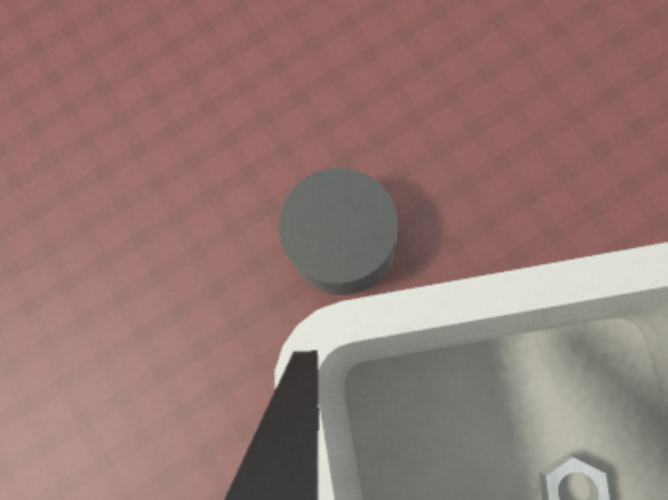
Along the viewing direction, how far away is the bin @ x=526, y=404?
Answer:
192 millimetres
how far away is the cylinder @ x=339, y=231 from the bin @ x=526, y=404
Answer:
76 millimetres
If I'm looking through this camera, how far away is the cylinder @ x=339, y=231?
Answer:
186 millimetres
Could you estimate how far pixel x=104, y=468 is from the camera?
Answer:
200 millimetres
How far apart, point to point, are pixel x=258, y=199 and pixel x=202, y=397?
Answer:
67 millimetres
